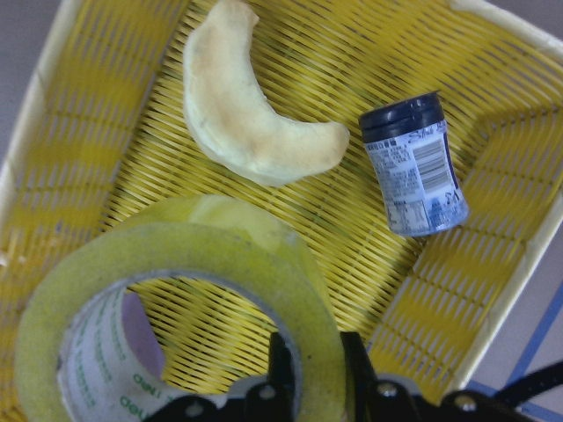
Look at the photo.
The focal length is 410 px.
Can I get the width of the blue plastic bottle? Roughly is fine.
0.04m
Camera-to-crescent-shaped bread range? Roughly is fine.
0.24m
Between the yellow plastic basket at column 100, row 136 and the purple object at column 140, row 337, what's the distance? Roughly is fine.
0.14m
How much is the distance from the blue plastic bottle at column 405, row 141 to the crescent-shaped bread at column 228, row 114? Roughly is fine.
0.10m
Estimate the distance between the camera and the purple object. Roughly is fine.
0.29m
